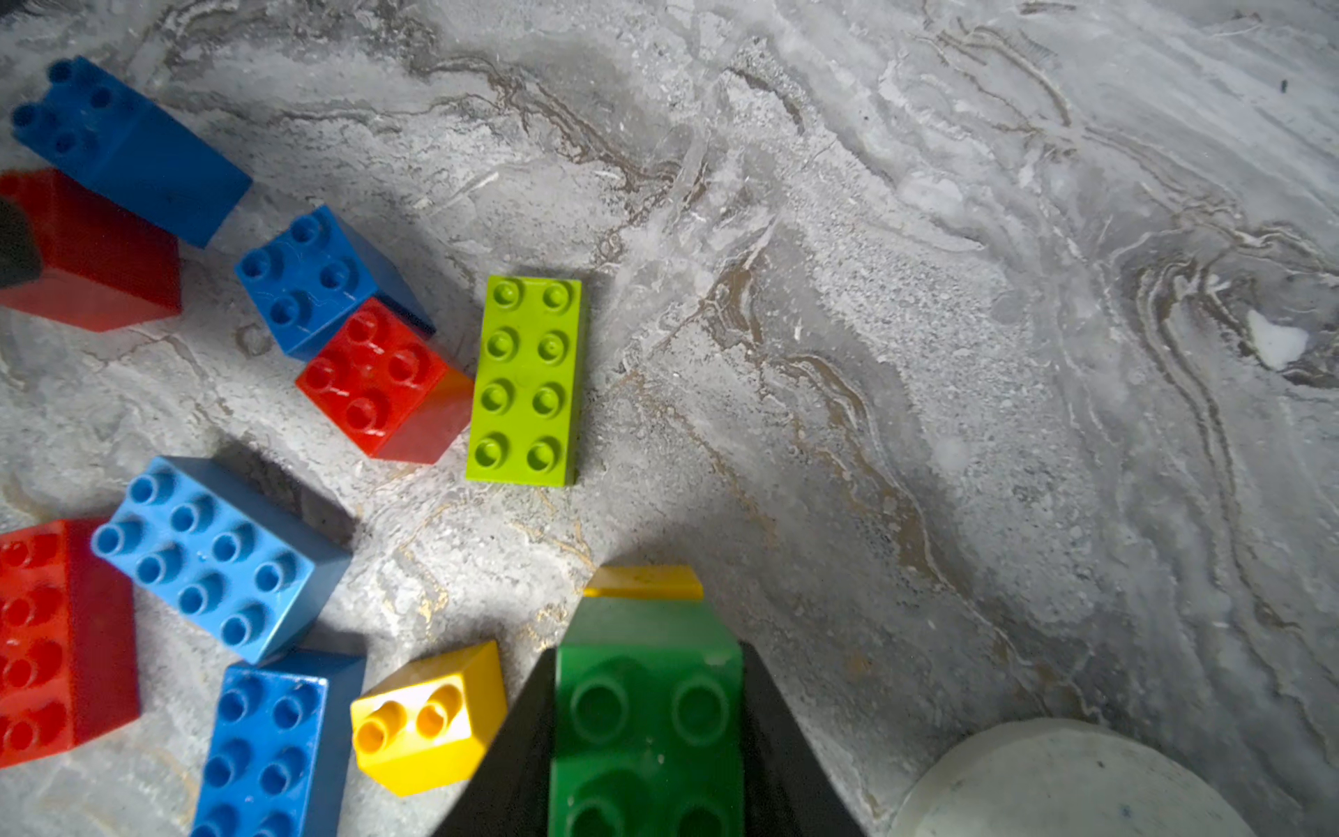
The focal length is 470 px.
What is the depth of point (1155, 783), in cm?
14.1
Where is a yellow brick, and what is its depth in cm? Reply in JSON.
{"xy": [429, 716], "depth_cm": 12.9}
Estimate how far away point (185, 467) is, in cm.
15.1
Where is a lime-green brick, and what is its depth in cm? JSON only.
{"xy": [527, 381], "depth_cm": 15.1}
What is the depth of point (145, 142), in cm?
15.0
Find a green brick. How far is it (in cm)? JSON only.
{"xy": [648, 765], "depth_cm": 7.6}
